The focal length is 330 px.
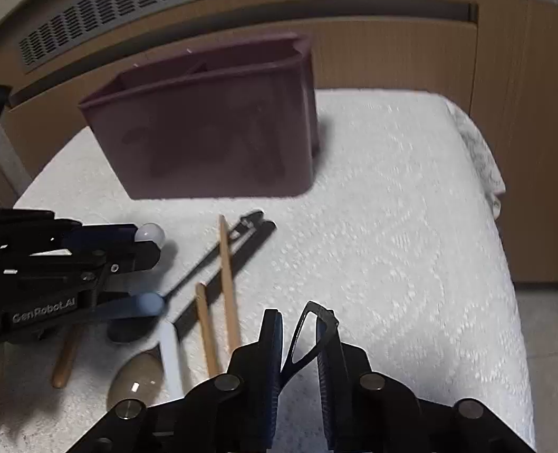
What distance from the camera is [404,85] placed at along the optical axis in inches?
14.11

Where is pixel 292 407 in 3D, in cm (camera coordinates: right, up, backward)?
(0.6, -8.8, -14.1)

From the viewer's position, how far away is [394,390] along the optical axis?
70 millimetres

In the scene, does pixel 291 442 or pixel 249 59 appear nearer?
pixel 291 442

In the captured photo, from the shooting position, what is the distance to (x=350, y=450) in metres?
0.062

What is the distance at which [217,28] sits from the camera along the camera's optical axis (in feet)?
1.186

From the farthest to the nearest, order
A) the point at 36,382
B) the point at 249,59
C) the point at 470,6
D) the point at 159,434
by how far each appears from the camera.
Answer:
the point at 470,6, the point at 249,59, the point at 36,382, the point at 159,434

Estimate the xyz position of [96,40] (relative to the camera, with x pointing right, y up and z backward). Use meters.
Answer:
(-0.286, 0.287, -0.382)

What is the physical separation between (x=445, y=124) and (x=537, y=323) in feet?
2.096

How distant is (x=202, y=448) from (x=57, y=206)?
362 mm

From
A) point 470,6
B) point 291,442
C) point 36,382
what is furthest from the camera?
point 470,6

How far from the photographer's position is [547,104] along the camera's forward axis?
30.3 cm

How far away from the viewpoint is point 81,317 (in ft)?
0.405

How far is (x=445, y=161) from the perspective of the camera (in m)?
0.247

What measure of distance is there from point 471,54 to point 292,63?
0.918ft

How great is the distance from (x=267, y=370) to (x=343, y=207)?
0.164 metres

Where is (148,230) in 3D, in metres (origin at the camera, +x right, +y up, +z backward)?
(-0.086, -0.002, -0.203)

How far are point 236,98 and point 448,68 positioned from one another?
0.291 metres

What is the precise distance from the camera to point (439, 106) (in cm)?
32.0

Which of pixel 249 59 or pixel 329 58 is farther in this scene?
pixel 329 58

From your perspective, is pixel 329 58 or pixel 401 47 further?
pixel 329 58

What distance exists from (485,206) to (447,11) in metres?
0.249

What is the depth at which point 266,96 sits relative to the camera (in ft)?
0.616
